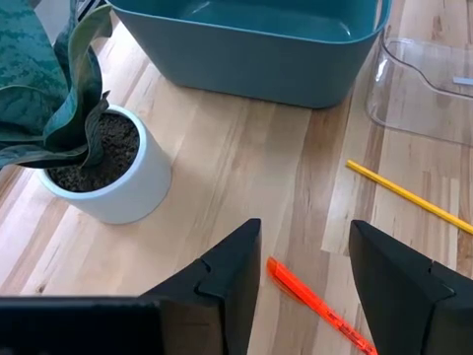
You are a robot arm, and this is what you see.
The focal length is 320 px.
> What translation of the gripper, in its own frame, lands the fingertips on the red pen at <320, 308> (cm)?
Right: 2.5 centimeters, down: 15.5 centimeters and forward: 13.9 centimeters.
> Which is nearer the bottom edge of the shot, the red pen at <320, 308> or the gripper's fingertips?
The red pen at <320, 308>.
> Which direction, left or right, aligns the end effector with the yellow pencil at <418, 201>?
Right.
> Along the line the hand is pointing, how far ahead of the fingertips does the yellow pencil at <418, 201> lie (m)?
Approximately 0.210 meters.
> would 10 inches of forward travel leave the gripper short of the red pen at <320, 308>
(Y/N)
N.
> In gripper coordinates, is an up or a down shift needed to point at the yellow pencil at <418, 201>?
Down.
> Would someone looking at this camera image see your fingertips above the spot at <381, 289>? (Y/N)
Y.
